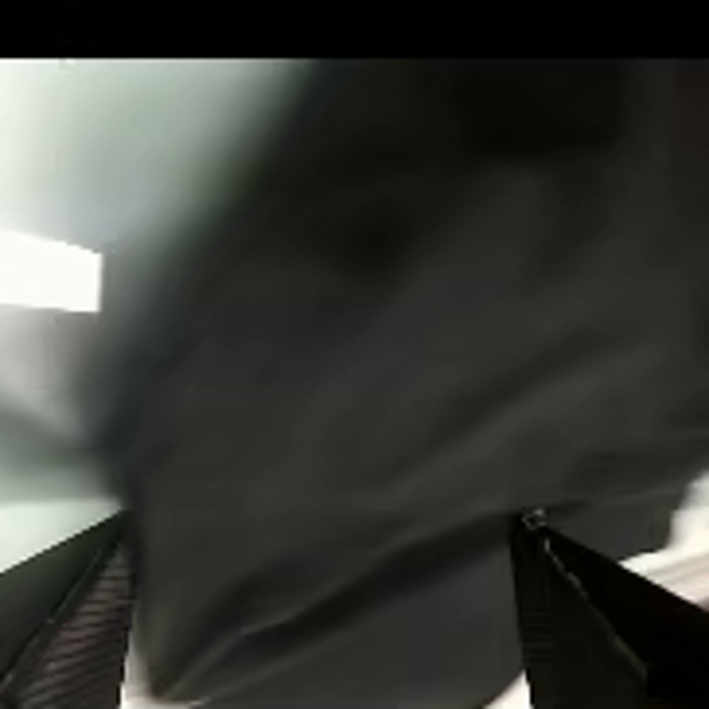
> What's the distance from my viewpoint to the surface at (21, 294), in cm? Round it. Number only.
13
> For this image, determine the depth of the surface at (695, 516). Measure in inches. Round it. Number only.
16
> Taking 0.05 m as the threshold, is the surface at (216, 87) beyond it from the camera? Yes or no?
Yes.
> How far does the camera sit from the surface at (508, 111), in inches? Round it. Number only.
7
